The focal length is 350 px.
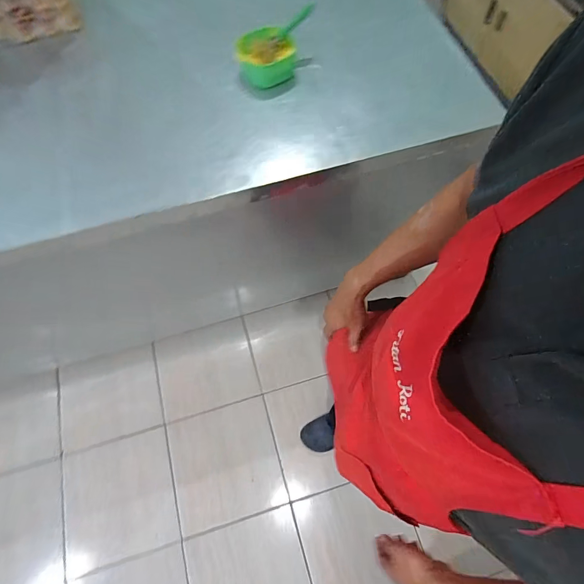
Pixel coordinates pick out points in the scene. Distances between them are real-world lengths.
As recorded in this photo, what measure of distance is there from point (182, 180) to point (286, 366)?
35.43 inches

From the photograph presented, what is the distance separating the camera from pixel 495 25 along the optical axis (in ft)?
5.560

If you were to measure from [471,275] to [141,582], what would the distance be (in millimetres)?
1518

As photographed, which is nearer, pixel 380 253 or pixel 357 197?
pixel 380 253

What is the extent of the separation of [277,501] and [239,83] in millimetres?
1357

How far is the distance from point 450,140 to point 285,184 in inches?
15.86

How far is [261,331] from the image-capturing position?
149.4cm

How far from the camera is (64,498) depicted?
4.328 feet

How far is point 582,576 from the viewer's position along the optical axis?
0.220m

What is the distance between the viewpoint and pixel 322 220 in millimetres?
942

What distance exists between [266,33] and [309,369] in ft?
3.691

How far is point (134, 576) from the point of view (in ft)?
3.941

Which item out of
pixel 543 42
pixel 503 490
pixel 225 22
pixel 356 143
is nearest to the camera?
pixel 503 490

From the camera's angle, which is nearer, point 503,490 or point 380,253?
point 503,490

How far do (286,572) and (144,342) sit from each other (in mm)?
976

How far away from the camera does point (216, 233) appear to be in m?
0.843

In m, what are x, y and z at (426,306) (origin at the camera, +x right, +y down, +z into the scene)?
(0.125, 0.013, 0.325)

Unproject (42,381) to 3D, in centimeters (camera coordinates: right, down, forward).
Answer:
(-99.4, 35.6, 138.9)

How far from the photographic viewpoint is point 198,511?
1.271m

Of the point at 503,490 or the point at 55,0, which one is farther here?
the point at 55,0

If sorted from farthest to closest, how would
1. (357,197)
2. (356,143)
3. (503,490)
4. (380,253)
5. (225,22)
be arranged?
(225,22), (357,197), (356,143), (380,253), (503,490)

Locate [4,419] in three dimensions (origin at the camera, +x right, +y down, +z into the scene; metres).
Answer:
(-1.141, 0.507, 1.386)

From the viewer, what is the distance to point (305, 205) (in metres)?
0.870
